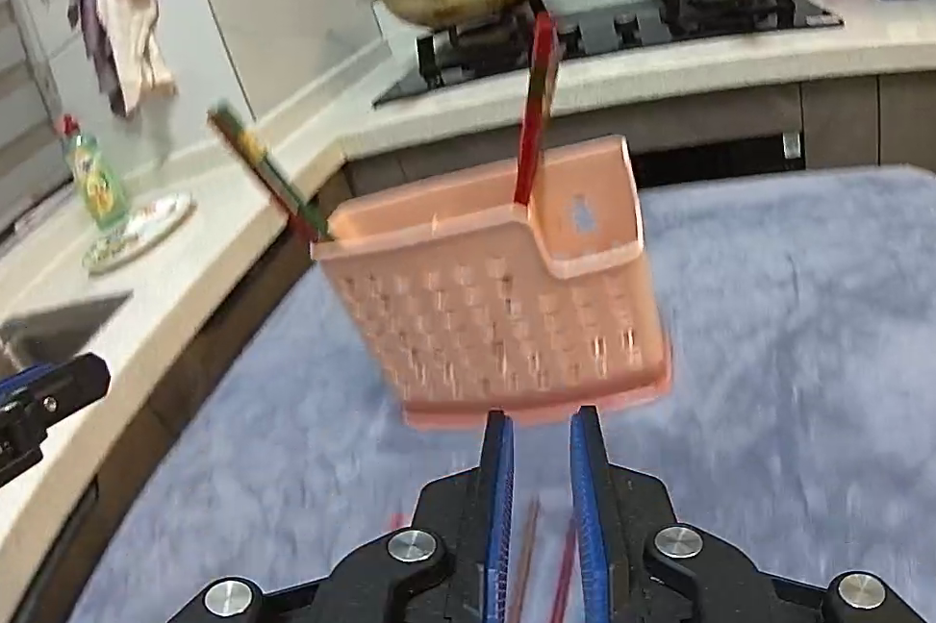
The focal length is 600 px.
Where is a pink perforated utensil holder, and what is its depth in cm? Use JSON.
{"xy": [507, 301], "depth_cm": 32.5}
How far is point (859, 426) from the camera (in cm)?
29.3
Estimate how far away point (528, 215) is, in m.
0.294
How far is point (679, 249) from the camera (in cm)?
48.5
